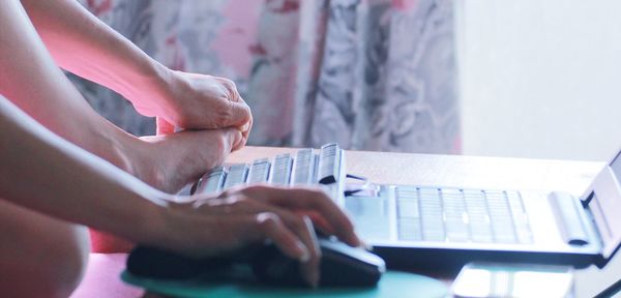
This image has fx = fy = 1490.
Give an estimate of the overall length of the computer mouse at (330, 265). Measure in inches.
4 inches
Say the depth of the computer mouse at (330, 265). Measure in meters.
1.25 meters
